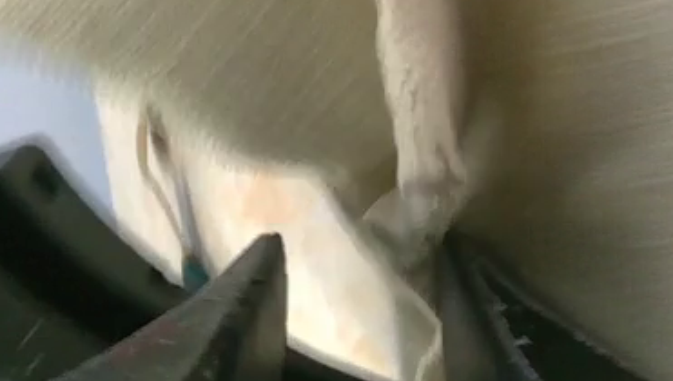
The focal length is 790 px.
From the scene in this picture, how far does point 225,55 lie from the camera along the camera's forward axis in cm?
11.9

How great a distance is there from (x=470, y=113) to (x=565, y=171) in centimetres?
1.8

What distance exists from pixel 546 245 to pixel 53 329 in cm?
8.8

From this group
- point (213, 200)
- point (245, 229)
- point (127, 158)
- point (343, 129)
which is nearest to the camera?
point (343, 129)

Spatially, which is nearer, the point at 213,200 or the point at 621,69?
the point at 621,69

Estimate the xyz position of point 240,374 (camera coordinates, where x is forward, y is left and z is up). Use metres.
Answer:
(0.108, 0.013, -0.025)

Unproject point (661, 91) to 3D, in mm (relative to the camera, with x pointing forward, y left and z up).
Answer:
(103, -44, 13)

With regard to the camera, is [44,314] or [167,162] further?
[167,162]

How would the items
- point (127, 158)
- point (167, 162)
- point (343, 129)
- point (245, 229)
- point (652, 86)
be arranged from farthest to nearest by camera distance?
point (127, 158) → point (167, 162) → point (245, 229) → point (343, 129) → point (652, 86)

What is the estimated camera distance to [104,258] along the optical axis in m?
0.162

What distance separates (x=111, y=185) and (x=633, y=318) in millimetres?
551

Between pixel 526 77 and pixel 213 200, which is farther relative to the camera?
pixel 213 200

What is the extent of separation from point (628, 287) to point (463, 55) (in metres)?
0.043

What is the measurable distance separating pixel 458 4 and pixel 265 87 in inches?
1.28

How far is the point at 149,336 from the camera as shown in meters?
0.098

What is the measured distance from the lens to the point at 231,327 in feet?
0.336

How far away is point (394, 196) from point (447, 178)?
0.54 inches

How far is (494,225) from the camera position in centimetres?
13.4

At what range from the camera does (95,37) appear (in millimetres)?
115

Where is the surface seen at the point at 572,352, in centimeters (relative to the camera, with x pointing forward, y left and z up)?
(9.0, -2.7, -1.9)

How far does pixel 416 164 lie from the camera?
0.391 ft

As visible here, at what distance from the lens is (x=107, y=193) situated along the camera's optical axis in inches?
26.88

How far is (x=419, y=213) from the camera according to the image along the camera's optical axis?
0.124 meters
